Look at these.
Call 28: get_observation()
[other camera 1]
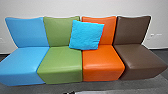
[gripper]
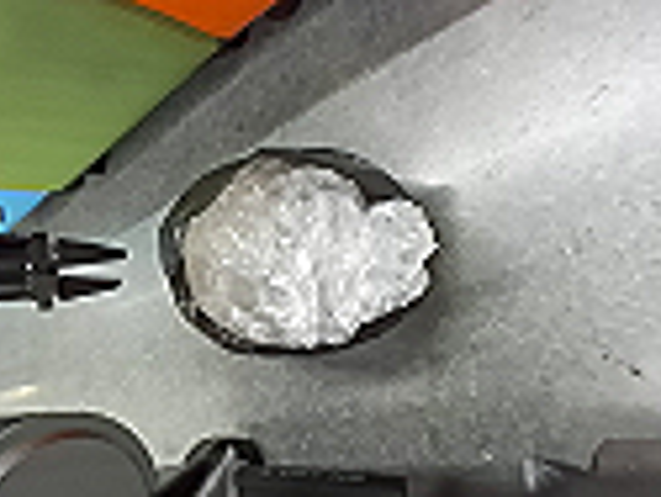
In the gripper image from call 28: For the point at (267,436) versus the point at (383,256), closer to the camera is the point at (383,256).
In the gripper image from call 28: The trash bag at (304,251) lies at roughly 541 millimetres from the camera.
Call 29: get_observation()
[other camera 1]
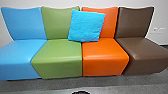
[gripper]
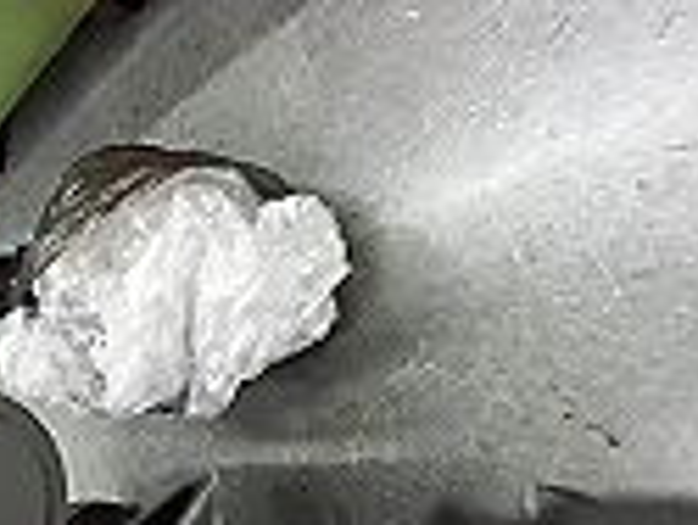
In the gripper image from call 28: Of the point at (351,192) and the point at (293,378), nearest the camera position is the point at (351,192).
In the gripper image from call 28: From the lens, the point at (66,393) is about 1233 millimetres away.
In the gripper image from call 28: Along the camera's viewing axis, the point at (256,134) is 804 millimetres out.
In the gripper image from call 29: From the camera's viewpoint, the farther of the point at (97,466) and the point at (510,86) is the point at (97,466).
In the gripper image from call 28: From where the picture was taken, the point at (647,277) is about 485 millimetres away.
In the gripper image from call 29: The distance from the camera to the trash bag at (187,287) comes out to 367 millimetres.
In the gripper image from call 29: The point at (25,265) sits 419 millimetres from the camera.
